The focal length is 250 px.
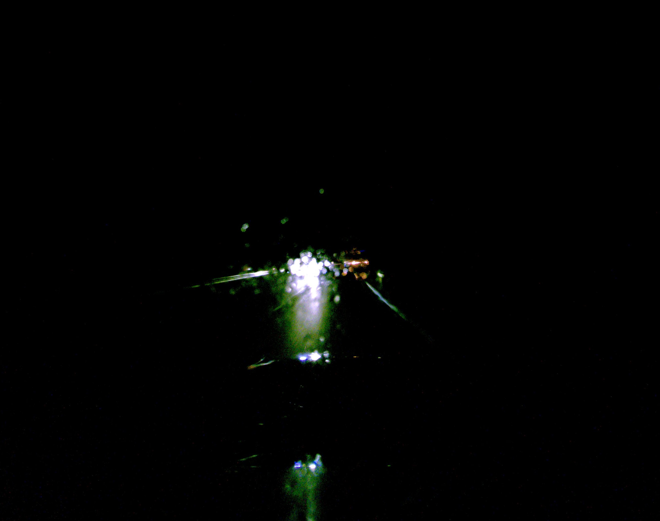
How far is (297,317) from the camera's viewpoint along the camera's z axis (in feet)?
22.1

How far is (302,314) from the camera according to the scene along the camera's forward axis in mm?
7205

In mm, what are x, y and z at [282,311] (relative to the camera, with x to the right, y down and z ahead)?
(-1610, 1596, 7567)

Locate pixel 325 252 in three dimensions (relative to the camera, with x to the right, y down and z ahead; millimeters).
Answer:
(-2574, -1921, 71401)

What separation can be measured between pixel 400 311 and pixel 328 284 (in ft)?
29.7

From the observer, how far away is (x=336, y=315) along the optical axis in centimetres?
699

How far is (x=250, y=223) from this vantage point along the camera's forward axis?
55.6 ft

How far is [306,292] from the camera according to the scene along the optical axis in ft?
39.5

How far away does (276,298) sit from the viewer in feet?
33.9

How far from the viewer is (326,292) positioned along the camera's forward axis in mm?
12057

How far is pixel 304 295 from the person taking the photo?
35.6 feet

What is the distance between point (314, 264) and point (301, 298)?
16419mm

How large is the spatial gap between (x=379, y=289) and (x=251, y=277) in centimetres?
942

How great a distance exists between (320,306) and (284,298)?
2.13 metres

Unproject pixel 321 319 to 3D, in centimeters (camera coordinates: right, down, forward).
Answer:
(-36, 161, 669)

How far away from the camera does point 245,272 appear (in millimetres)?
17005
